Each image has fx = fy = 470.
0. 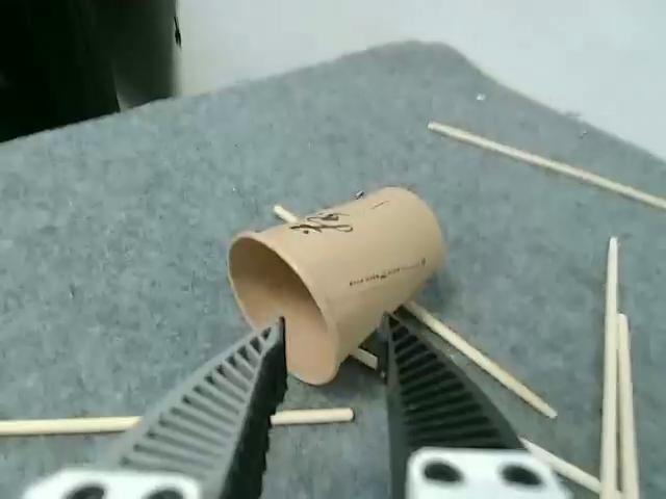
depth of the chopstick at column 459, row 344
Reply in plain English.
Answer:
The chopstick at column 459, row 344 sits 22.0 centimetres from the camera.
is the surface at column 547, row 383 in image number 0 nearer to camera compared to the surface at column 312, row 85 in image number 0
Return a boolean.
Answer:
True
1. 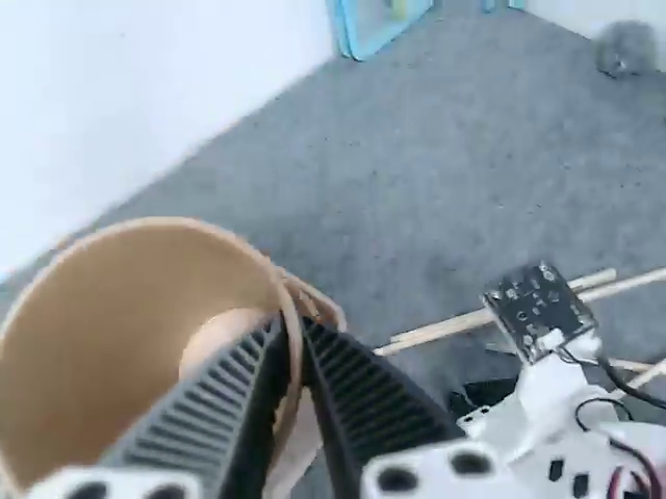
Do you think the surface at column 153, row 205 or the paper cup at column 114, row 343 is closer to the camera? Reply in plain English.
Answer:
Checking the surface at column 153, row 205 against the paper cup at column 114, row 343, the one with less depth is the paper cup at column 114, row 343.
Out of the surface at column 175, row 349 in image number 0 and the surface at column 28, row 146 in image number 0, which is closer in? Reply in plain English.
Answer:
Measured from the camera, the closer of the surface at column 175, row 349 in image number 0 and the surface at column 28, row 146 in image number 0 is the surface at column 175, row 349 in image number 0.
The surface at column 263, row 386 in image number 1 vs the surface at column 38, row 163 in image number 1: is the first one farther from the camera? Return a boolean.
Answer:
False
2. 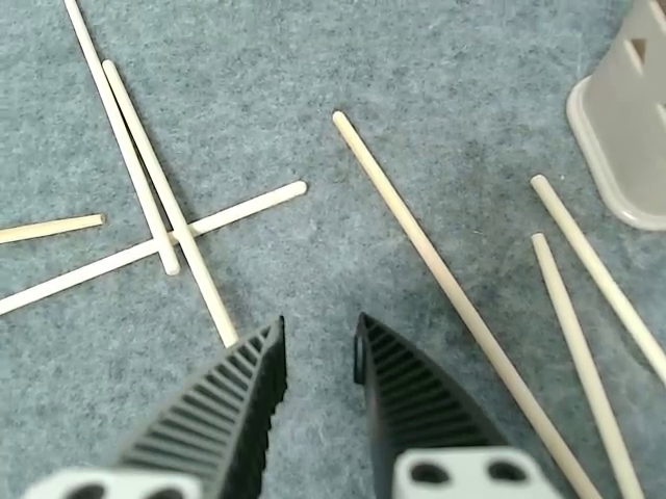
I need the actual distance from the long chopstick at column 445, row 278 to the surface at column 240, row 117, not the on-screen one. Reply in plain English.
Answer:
The distance from the long chopstick at column 445, row 278 to the surface at column 240, row 117 is 11.4 centimetres.
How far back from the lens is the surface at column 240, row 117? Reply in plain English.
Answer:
The distance between the camera and the surface at column 240, row 117 comes out to 21.0 centimetres.
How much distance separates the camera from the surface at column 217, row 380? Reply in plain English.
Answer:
The surface at column 217, row 380 has a depth from the camera of 10.1 centimetres.
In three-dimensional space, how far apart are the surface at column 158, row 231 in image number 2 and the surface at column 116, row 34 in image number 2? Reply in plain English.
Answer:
The actual distance between the surface at column 158, row 231 in image number 2 and the surface at column 116, row 34 in image number 2 is close to 11.5 centimetres.
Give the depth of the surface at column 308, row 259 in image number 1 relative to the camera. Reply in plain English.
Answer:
The range from the camera to the surface at column 308, row 259 in image number 1 is 40.0 centimetres.
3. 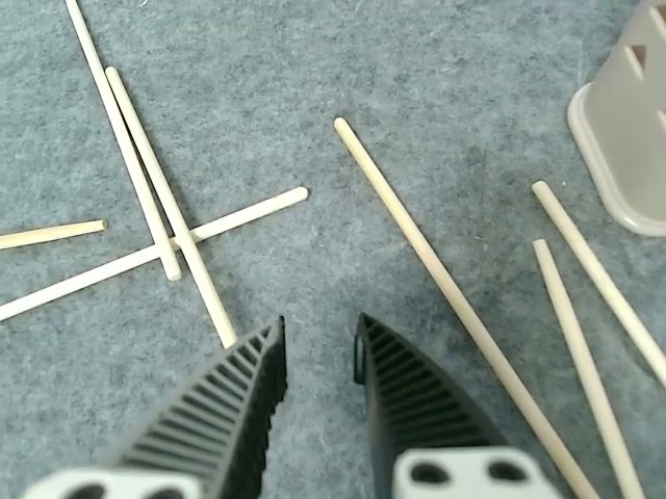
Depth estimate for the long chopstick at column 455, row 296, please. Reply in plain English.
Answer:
In this image, the depth of the long chopstick at column 455, row 296 is roughly 17.0 centimetres.
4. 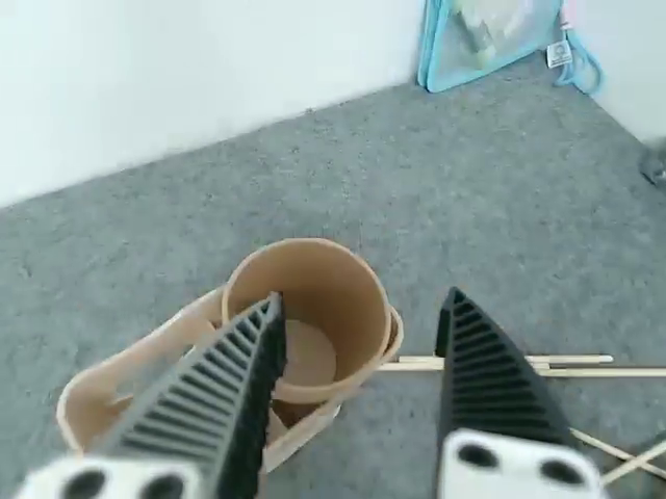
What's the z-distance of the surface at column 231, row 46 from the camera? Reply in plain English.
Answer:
Seen from the camera, the surface at column 231, row 46 lies at a depth of 40.0 centimetres.
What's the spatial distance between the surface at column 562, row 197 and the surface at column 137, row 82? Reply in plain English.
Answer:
The segment joining the surface at column 562, row 197 and the surface at column 137, row 82 has a length of 44.5 centimetres.
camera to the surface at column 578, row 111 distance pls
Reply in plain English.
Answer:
The surface at column 578, row 111 lies at roughly 62.1 centimetres from the camera.
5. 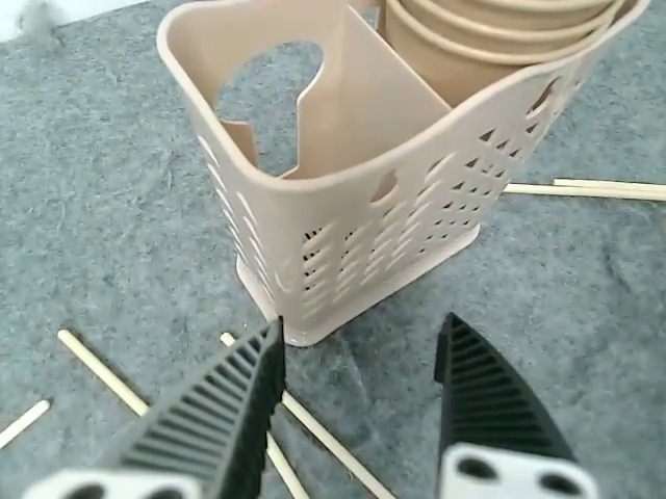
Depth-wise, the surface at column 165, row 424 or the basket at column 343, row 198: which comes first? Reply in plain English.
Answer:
For the surface at column 165, row 424 versus the basket at column 343, row 198, closer to the camera is the surface at column 165, row 424.
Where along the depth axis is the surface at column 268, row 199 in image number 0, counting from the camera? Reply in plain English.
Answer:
From the lens, the surface at column 268, row 199 in image number 0 is about 28.0 centimetres away.
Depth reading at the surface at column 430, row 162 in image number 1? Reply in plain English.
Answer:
The surface at column 430, row 162 in image number 1 appears at a camera distance of 43.4 centimetres.
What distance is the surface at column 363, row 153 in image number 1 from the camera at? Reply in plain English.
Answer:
In camera coordinates, the surface at column 363, row 153 in image number 1 has a depth of 44.5 centimetres.
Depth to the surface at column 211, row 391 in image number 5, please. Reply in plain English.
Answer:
From the look of it, the surface at column 211, row 391 in image number 5 is 9.6 centimetres from the camera.
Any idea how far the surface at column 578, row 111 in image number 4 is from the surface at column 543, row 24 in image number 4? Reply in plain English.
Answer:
The Euclidean distance from the surface at column 578, row 111 in image number 4 to the surface at column 543, row 24 in image number 4 measures 12.2 centimetres.
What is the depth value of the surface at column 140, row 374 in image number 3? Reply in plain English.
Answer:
The range from the camera to the surface at column 140, row 374 in image number 3 is 17.7 centimetres.
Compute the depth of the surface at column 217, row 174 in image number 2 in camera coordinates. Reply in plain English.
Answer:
The distance between the lens and the surface at column 217, row 174 in image number 2 is 20.1 centimetres.
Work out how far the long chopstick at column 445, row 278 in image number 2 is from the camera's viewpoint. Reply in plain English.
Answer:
The distance from the camera to the long chopstick at column 445, row 278 in image number 2 is 17.2 centimetres.
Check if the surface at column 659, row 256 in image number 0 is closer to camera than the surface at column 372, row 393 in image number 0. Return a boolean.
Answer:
False
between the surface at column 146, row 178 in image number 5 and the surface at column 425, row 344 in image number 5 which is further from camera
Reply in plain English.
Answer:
Of the pair the surface at column 146, row 178 in image number 5 and the surface at column 425, row 344 in image number 5, the one farther out is the surface at column 146, row 178 in image number 5.
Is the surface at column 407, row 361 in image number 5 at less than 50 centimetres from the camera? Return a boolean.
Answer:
True
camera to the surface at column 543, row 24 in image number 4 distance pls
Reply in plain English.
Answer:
The surface at column 543, row 24 in image number 4 has a depth from the camera of 58.2 centimetres.
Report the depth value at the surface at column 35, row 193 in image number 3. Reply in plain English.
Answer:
The camera sees the surface at column 35, row 193 in image number 3 at a depth of 20.8 centimetres.
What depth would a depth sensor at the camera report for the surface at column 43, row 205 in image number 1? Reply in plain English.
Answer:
The surface at column 43, row 205 in image number 1 lies at roughly 41.9 centimetres from the camera.
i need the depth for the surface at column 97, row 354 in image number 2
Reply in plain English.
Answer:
In camera coordinates, the surface at column 97, row 354 in image number 2 has a depth of 18.0 centimetres.
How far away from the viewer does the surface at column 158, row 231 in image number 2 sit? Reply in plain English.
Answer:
The estimated depth of the surface at column 158, row 231 in image number 2 from the camera is 18.8 centimetres.
